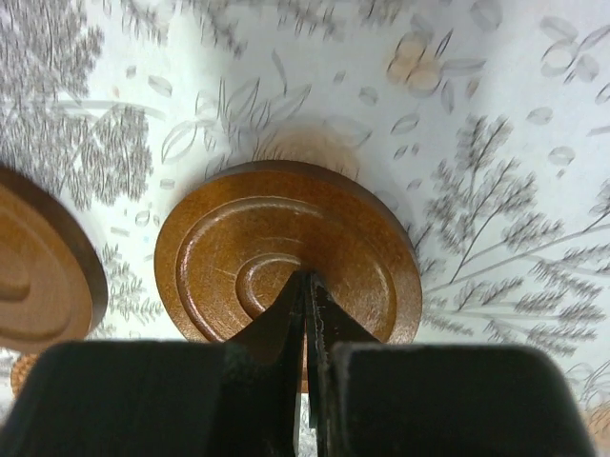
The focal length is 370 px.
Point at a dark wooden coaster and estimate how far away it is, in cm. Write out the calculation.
Position in the image: (265, 219)
Endpoints: (155, 250), (412, 253)
Size in the image = sqrt((412 - 155)^2 + (253 - 250)^2) = 257 px
Real size ≈ 10.1 cm
Distance from the camera = focal length * real size / size in the image = 370 * 10.1 / 257 = 14.5 cm
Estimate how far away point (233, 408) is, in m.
0.032
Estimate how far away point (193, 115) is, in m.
0.133
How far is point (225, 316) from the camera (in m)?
0.162
